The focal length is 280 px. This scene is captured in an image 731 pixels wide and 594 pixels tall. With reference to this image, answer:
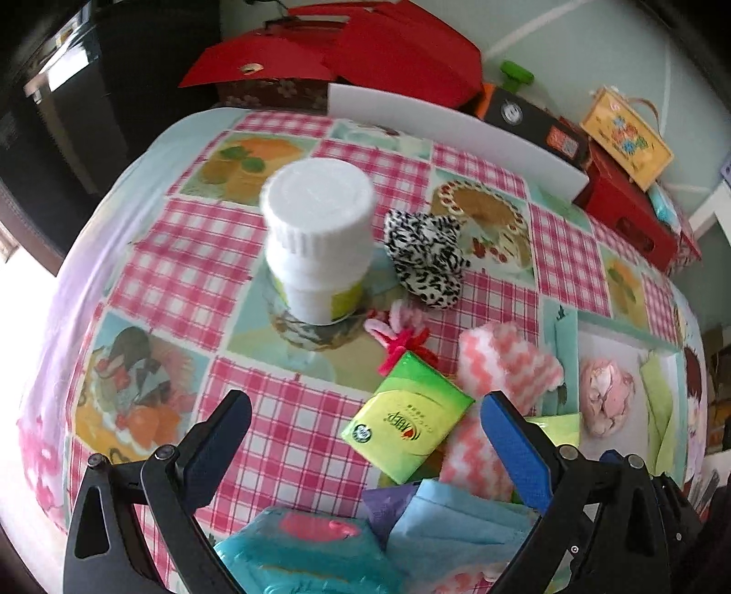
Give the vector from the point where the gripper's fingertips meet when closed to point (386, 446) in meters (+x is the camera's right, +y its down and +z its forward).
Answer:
(0.012, 0.036, 0.009)

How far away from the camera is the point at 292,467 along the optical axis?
0.506 ft

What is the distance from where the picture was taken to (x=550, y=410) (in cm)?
18.3

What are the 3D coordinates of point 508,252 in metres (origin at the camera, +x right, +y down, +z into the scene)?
(0.137, -0.059, 0.238)

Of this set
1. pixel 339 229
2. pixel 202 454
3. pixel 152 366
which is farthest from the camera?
pixel 152 366

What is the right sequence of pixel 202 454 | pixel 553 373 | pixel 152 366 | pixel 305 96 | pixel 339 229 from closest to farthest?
pixel 202 454
pixel 339 229
pixel 152 366
pixel 553 373
pixel 305 96

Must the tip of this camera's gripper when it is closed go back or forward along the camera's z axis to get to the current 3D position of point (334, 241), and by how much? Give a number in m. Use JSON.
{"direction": "back", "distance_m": 0.022}

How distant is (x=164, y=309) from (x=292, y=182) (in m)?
0.149

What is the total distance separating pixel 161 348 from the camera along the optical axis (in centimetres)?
16.6

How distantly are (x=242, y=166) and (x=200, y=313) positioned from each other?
0.160 m

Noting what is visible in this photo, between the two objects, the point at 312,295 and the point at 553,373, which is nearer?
the point at 312,295

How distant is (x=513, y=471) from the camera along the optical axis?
0.075 meters

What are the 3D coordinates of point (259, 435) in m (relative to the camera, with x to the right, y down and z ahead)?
(-0.067, 0.077, 0.159)

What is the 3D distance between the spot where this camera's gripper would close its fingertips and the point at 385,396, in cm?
2.2

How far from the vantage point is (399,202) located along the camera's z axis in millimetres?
244

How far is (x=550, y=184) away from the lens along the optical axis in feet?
1.044

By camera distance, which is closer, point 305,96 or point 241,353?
point 241,353

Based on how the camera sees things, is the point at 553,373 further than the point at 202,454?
Yes

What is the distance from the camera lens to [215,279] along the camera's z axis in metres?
0.193

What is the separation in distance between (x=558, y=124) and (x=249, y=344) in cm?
46.0

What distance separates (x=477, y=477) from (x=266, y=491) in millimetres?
130

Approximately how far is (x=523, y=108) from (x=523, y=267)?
23.6 cm

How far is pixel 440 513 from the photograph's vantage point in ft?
0.369

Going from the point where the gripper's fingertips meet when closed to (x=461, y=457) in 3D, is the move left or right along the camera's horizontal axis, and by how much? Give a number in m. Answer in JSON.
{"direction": "right", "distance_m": 0.055}

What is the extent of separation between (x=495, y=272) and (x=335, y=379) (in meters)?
0.163

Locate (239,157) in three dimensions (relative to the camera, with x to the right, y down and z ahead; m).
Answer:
(-0.133, -0.167, 0.243)

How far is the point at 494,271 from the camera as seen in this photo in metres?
0.226
